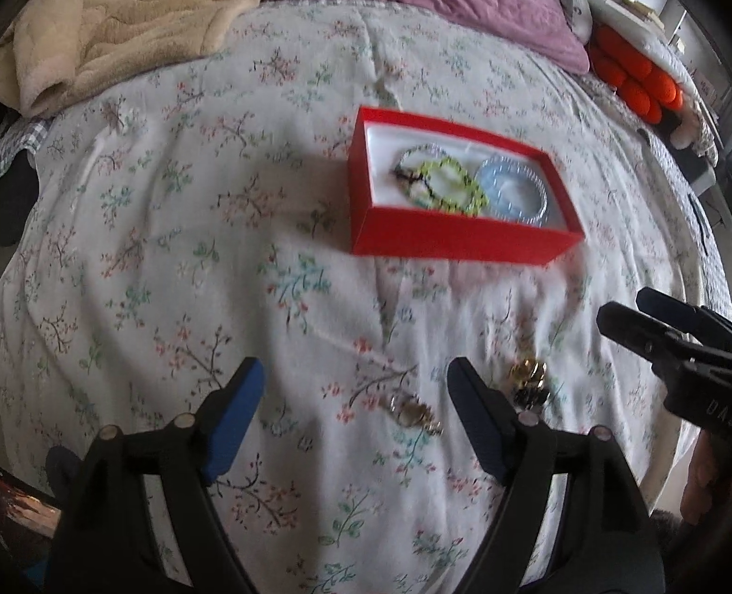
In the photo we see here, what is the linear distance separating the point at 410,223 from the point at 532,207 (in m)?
0.120

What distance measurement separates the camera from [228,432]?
0.241ft

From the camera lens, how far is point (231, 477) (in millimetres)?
136

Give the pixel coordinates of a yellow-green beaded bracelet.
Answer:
[448, 186]

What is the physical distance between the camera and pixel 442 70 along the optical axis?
267 millimetres

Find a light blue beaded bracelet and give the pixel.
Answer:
(512,192)

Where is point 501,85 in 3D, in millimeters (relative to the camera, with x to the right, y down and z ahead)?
(193, -290, 289)

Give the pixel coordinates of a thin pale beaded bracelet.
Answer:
(415,153)

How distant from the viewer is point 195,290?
168mm

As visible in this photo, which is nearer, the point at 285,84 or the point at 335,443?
the point at 335,443

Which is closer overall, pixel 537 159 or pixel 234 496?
pixel 234 496

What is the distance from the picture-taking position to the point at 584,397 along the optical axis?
0.626 ft

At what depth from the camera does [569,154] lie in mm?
285

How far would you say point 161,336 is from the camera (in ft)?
0.510

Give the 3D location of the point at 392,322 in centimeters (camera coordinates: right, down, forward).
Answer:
(1.6, 1.6, 18.1)

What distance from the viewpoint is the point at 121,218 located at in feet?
0.607

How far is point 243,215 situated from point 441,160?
14.7 cm

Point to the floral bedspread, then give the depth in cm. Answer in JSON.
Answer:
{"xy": [177, 225], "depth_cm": 17.8}

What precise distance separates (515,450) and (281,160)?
235 millimetres

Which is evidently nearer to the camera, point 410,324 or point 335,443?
point 335,443

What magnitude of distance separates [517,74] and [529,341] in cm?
39.4

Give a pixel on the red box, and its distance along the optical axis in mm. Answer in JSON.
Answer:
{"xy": [455, 236], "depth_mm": 174}
